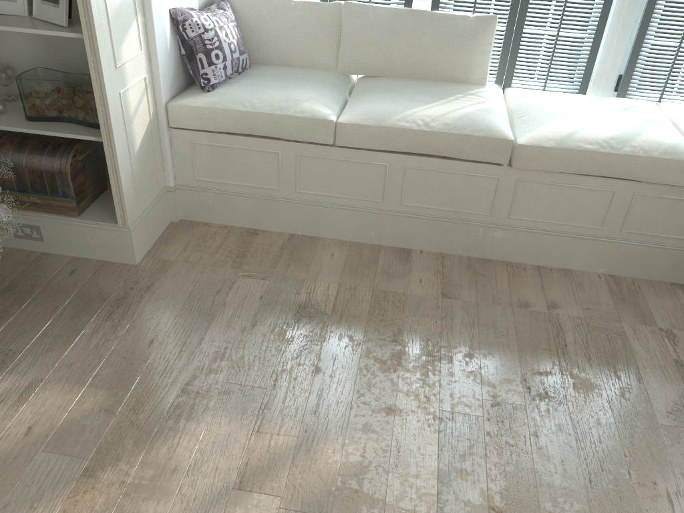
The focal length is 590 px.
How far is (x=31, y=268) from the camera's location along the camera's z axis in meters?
2.61

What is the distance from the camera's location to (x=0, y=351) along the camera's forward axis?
7.16 ft

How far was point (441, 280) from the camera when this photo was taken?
8.89 ft

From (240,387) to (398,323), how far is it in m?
0.71

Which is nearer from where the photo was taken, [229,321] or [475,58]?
[229,321]

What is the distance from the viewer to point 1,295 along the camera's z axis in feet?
8.03

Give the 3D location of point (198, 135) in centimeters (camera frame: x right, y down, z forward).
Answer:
(-67, -56, 276)

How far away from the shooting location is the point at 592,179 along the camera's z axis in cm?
258

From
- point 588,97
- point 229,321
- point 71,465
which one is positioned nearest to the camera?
point 71,465

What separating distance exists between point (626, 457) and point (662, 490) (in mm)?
137

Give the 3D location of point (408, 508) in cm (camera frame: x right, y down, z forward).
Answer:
(20, 74, 174)

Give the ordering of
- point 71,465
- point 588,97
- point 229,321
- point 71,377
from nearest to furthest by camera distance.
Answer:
1. point 71,465
2. point 71,377
3. point 229,321
4. point 588,97

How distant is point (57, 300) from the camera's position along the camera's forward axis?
2438 mm

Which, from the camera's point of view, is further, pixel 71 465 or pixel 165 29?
pixel 165 29

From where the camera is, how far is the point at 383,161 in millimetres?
2686

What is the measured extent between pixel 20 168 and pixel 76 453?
4.34 ft

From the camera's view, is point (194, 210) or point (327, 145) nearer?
point (327, 145)

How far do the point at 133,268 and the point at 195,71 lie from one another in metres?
0.95

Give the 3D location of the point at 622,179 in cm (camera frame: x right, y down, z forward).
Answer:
(122, -33, 257)

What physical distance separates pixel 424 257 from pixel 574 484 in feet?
4.19

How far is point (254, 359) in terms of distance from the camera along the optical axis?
7.28ft

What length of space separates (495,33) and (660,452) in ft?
6.73

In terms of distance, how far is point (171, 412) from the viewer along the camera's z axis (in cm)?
199
